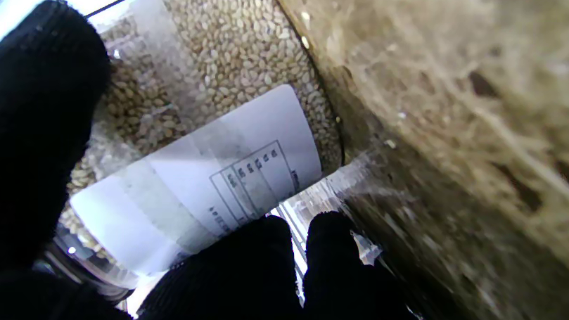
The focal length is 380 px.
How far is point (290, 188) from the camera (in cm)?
10.7
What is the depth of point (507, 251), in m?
0.060
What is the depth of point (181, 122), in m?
0.092
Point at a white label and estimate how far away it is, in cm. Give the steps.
Position in the image: (205, 174)
Edge pixels: (99, 241), (311, 130)
Span in the image = √((311 - 99)² + (241 - 130)²) = 239 px
Physical span ≈ 6.1 cm
Depth = focal length · physical span / span in the image = 380 · 6.1 / 239 = 9.7 cm
